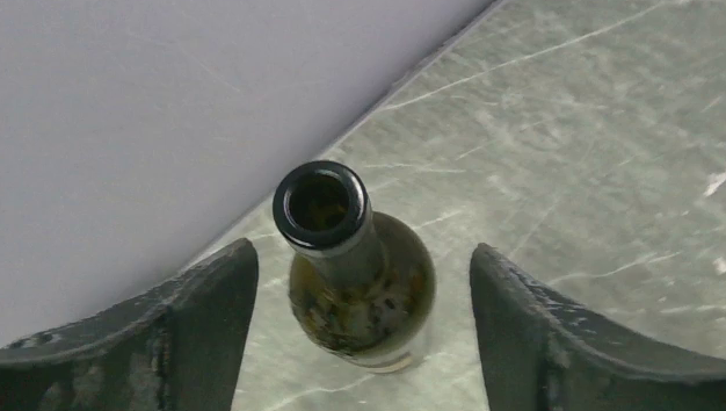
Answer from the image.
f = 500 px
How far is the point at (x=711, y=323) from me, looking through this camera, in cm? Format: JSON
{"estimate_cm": 39.5}
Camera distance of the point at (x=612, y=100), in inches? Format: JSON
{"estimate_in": 18.8}
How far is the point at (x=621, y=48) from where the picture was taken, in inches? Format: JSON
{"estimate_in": 19.6}
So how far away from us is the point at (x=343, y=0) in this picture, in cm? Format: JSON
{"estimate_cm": 39.3}
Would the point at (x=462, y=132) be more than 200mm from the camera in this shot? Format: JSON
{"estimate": true}
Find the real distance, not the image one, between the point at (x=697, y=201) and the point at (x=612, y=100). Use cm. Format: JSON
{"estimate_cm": 12.2}
